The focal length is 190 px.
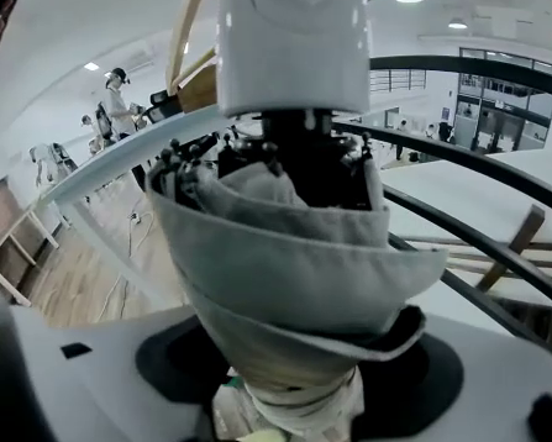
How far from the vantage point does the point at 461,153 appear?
24.5 centimetres

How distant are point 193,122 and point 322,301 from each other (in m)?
0.57

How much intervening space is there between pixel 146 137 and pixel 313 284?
57.5 cm

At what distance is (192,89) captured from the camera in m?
0.49

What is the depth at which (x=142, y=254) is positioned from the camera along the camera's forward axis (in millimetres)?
1325

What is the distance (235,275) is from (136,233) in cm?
200.0

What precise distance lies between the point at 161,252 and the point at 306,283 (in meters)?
1.55

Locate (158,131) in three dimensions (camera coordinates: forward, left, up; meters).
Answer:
(0.435, 0.323, 0.236)

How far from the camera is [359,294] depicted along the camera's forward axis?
2.09 inches

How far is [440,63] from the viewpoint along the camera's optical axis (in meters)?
0.19

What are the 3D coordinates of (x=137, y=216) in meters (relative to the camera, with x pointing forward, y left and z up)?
(1.809, 1.506, 0.028)

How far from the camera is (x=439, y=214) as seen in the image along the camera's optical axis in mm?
361

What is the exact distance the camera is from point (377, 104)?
4.47 meters

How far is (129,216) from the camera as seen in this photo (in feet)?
6.11

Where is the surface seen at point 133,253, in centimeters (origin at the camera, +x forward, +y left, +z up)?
(135.5, 117.0, -28.0)

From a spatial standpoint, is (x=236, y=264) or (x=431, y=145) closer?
(x=236, y=264)

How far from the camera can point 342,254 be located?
0.06 metres

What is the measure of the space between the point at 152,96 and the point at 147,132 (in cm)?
189.0

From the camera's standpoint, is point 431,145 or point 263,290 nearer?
point 263,290

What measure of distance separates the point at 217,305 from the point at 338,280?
0.04 metres
